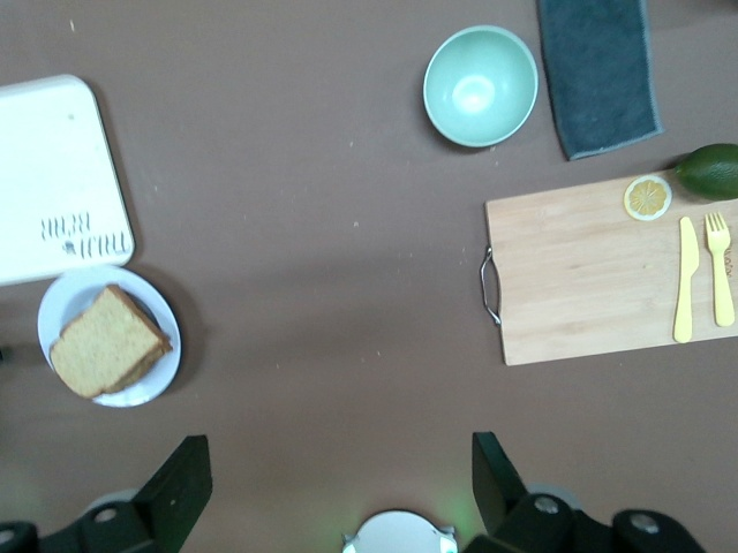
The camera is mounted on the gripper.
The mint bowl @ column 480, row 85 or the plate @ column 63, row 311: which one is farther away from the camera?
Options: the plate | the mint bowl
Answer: the plate
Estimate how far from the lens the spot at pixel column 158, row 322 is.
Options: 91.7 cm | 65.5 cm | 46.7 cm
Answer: 65.5 cm
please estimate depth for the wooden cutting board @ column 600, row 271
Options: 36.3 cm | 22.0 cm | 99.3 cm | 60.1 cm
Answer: 60.1 cm
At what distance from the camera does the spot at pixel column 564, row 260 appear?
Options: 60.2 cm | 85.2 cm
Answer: 60.2 cm
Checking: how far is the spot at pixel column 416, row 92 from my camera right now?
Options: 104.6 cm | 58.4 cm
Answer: 58.4 cm
